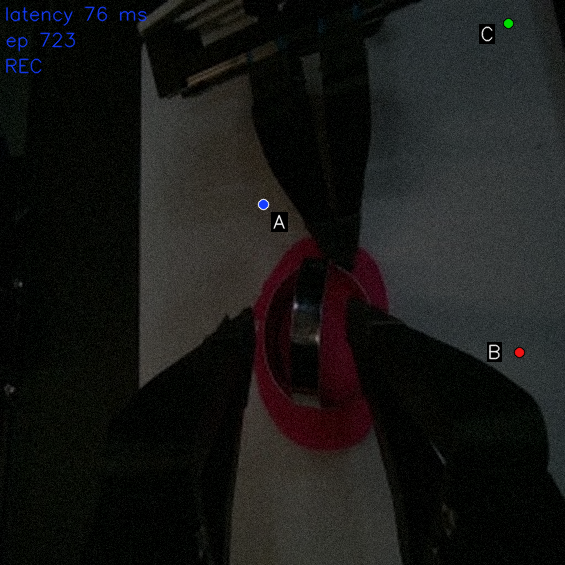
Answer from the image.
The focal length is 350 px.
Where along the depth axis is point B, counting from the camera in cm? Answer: 18.2 cm
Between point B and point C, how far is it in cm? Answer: 15.1 cm
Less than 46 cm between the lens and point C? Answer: Yes
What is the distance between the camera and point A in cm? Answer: 22.8 cm
